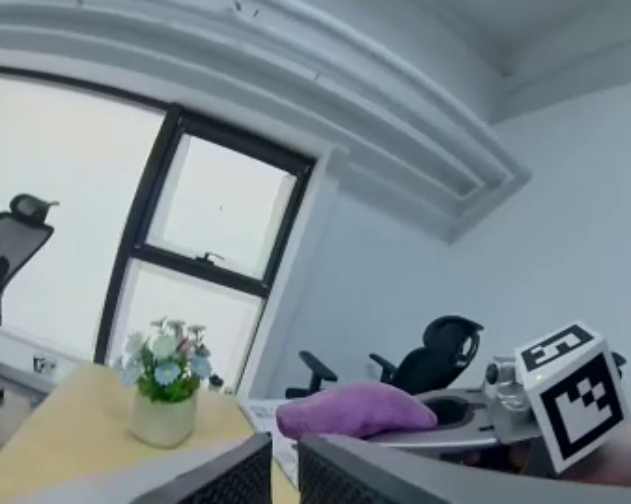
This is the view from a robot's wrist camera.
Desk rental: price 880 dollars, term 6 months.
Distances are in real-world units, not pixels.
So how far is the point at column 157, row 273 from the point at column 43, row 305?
Roughly 0.80 m in a straight line.
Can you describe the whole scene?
The camera looks up at an angle into a pale room with a black-framed window and ledges along the ceiling. Blue and white flowers in a pale pot stand on a light wooden surface, with a long purple object to the right. A white cube with black square patterns is at the far right, and dark office chairs are in the background.
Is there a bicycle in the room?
No, there isn't.
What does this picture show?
A tilted view of a room with a potted flower arrangement, a long purple object, a marker cube and office chairs near a large window.
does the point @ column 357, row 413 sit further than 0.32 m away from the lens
no
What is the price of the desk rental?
880 dollars
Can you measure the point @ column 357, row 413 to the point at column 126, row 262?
About 1.70 m apart.
